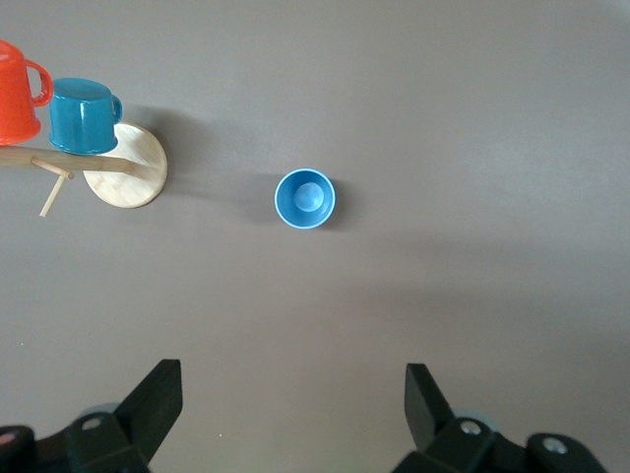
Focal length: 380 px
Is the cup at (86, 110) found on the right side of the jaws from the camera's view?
nope
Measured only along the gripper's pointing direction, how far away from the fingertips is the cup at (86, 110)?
Roughly 29.0 cm ahead of the tips.
